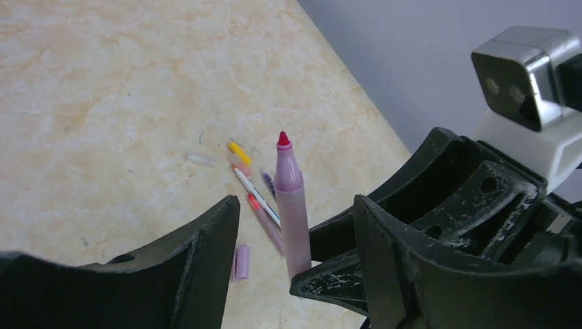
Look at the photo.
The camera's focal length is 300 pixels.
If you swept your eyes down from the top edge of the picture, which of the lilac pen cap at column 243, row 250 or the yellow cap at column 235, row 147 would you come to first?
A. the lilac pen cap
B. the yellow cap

B.

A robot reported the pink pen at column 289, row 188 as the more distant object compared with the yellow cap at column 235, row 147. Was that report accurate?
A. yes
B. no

B.

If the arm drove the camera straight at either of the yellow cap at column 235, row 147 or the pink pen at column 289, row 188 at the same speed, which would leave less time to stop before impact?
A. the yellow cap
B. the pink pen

B.

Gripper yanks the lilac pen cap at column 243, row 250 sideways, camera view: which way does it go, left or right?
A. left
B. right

B.

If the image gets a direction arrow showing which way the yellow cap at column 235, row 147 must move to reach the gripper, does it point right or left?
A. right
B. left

A.

